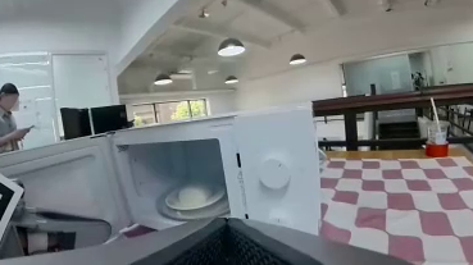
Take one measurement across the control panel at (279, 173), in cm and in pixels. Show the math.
Actual size ≈ 9.2 cm
Endpoints: (244, 178), (318, 168)
Apparent size = √((318 − 244)² + (178 − 168)²) = 75 px
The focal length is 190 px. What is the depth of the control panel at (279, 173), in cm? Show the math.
Distance from the camera = focal length × actual size ÷ apparent size = 190 × 9.2 ÷ 75 = 23.3 cm
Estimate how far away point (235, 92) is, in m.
5.229
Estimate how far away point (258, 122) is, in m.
0.227
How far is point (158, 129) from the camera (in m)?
0.341
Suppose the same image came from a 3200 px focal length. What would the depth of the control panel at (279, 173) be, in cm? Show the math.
Distance from the camera = focal length × actual size ÷ apparent size = 3200 × 9.2 ÷ 75 = 392.5 cm
